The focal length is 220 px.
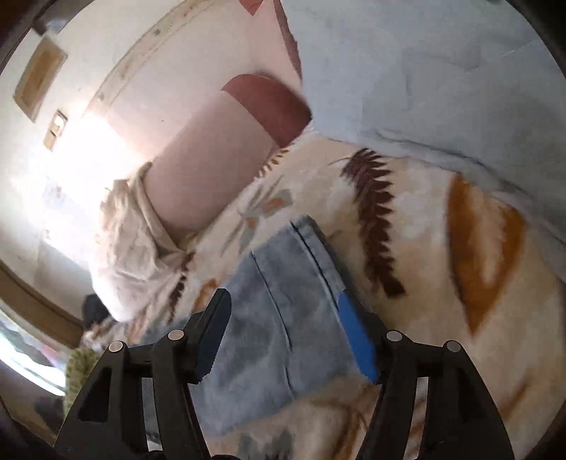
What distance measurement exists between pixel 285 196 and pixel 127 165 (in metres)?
0.673

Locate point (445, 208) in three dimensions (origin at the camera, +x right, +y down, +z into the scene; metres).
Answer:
(0.155, -0.026, 0.161)

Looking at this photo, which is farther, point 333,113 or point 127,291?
point 127,291

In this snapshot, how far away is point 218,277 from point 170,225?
251 mm

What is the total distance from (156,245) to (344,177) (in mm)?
437

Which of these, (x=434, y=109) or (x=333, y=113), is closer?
(x=434, y=109)

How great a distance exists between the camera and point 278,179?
15.37 inches

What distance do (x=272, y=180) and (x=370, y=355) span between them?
37.2 cm

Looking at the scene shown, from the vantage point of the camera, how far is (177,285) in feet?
1.356

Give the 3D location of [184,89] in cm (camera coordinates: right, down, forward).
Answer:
(-31.8, -48.2, 54.3)

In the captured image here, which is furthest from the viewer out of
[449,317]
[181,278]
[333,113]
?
[181,278]

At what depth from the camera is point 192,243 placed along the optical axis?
0.493 m

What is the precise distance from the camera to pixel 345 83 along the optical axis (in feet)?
0.764

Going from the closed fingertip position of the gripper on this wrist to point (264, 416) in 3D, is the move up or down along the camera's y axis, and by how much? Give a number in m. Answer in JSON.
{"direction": "down", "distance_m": 0.128}

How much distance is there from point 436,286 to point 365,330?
10.8 cm

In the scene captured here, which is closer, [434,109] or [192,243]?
[434,109]

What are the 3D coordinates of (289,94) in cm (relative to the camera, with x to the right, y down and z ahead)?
(2.0, -33.2, 43.3)

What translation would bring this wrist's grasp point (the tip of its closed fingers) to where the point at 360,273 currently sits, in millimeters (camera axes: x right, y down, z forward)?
(73, -2, 63)

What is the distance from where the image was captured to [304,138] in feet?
1.369

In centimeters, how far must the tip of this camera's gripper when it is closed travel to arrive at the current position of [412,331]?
10.4

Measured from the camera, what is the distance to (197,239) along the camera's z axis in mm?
492

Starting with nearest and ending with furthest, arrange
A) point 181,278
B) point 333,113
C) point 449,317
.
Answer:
point 449,317 → point 333,113 → point 181,278

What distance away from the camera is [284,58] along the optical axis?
1.193ft

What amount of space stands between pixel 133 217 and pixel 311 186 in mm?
452

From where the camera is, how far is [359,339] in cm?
7.7

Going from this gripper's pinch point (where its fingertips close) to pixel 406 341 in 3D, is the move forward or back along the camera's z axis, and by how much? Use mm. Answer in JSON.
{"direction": "back", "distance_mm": 63}

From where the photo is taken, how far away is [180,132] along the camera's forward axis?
1.635 feet
